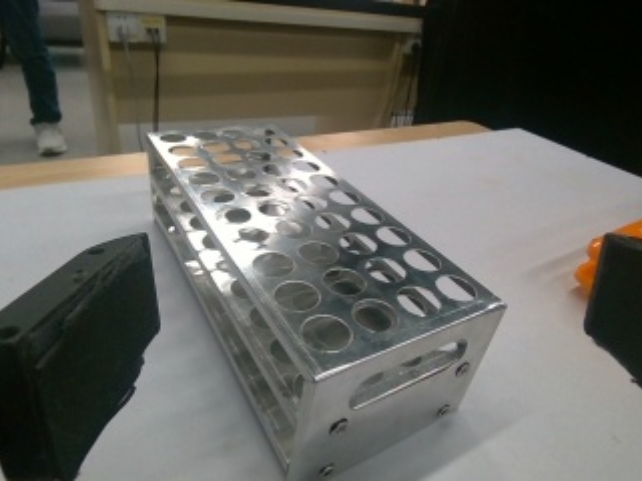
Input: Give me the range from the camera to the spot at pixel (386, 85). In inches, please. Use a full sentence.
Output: The camera is separated from the spot at pixel (386, 85) by 76.9 in.
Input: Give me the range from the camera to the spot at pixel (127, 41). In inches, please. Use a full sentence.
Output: The camera is separated from the spot at pixel (127, 41) by 54.3 in.
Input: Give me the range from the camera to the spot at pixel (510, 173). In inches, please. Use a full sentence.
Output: The camera is separated from the spot at pixel (510, 173) by 21.6 in.
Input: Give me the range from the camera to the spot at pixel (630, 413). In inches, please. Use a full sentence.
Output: The camera is separated from the spot at pixel (630, 413) by 9.6 in.
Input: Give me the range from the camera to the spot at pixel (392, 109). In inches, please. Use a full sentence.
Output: The camera is separated from the spot at pixel (392, 109) by 79.0 in.
